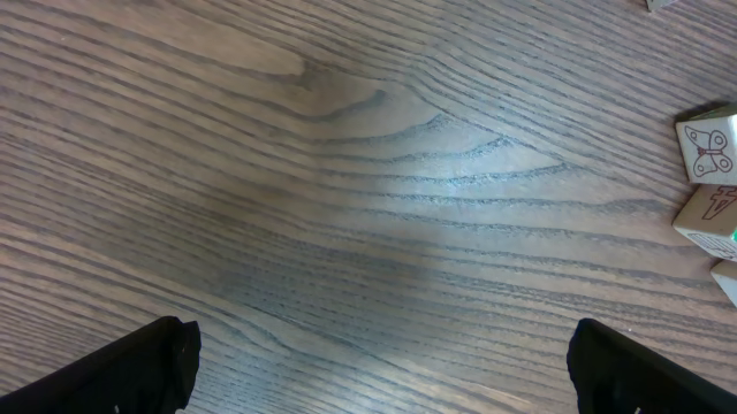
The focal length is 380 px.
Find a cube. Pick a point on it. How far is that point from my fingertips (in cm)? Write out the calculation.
Where the fingertips would meet: at (365, 340), depth: about 9.5 cm
Cube: at (707, 132), depth: about 16.2 cm
Forward = object depth - fingertip depth = 16.2 - 9.5 = 6.7 cm
Right of the fingertips: about 14.9 cm
Down from the fingertips: about -6.7 cm
Distance = sqrt(forward^2 + right^2 + down^2) = sqrt(6.7^2 + 14.9^2 + (-6.7)^2) = 17.7 cm
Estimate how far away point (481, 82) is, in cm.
17.6
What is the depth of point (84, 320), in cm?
18.5
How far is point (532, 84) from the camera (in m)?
0.177
